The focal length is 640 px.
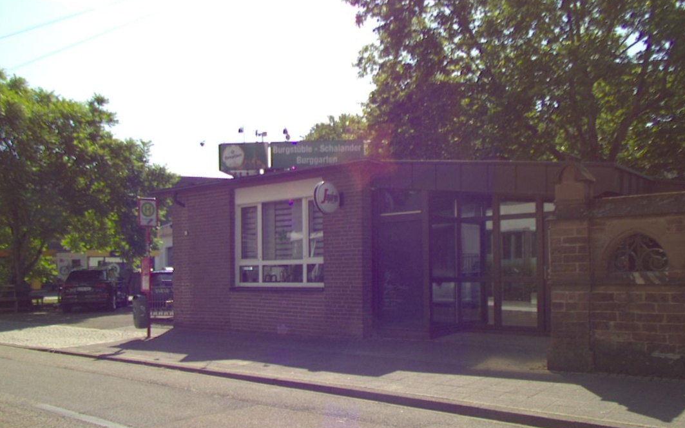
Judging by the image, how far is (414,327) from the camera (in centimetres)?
1203

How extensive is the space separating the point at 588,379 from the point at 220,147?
915 centimetres

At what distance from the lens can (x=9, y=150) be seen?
79.9ft

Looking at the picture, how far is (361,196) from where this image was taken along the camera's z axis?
12563 millimetres

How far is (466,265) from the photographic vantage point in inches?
513

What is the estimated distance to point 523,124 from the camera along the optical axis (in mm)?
20788

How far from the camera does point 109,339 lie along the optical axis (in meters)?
14.7

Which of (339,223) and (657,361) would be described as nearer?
(657,361)

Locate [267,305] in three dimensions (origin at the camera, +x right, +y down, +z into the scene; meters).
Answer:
(-1.65, 1.93, 13.83)

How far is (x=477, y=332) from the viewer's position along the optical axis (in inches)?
493

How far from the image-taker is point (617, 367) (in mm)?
8600

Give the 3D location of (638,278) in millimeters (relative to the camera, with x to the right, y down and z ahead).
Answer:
(3765, 827, 8617)

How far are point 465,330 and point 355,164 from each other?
382 centimetres

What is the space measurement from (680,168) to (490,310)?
22.1 meters

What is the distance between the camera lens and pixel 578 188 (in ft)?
29.8

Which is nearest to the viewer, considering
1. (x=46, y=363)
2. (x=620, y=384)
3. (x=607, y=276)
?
(x=620, y=384)

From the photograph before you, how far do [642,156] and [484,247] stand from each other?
16.7 metres

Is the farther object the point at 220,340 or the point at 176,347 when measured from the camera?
the point at 220,340

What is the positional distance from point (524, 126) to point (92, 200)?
50.2ft

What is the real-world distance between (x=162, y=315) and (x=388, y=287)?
7357 mm

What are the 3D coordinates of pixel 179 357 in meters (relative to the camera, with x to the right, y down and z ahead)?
(-2.95, 2.52, 11.26)

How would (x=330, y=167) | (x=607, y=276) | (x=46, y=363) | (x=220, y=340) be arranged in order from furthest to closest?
(x=220, y=340) > (x=330, y=167) > (x=46, y=363) > (x=607, y=276)

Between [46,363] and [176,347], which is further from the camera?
[176,347]
